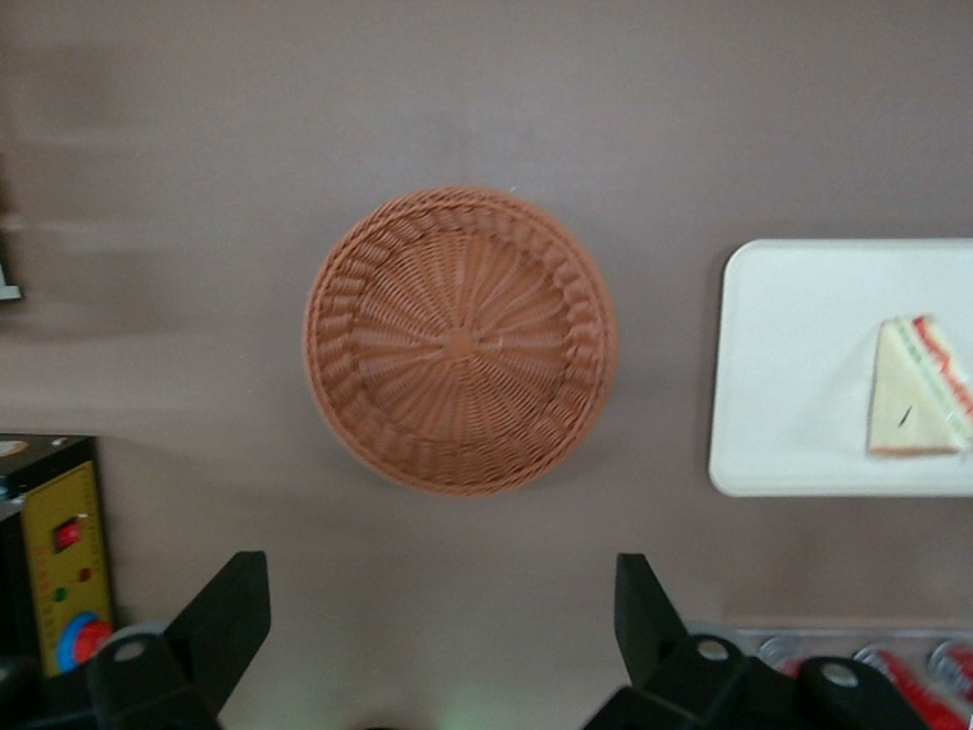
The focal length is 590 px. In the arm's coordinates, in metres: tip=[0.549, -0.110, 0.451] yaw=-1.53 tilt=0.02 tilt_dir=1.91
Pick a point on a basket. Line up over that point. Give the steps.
Basket: at (461, 338)
Going straight down, the gripper lands at: (485, 350)
Gap right in the picture ≈ -0.023 m
Gap up in the picture ≈ 0.013 m
Picture right, in the arm's axes = (cos(yaw), sin(yaw)) = (cos(-1.53), sin(-1.53)) = (0.041, -0.999)
Picture up, in the arm's axes = (-sin(yaw), cos(yaw)) = (0.999, 0.041)
Move = gap right × picture right + gap up × picture up = -0.023 × (0.041, -0.999) + 0.013 × (0.999, 0.041) = (0.012, 0.024) m
Goal = tip + move = (0.549, -0.110) + (0.012, 0.024) = (0.561, -0.086) m
Length of the move = √(0.012² + 0.024²) = 0.027 m
Lined up already (within 0.02 m)? 0.027 ≥ 0.02, so no
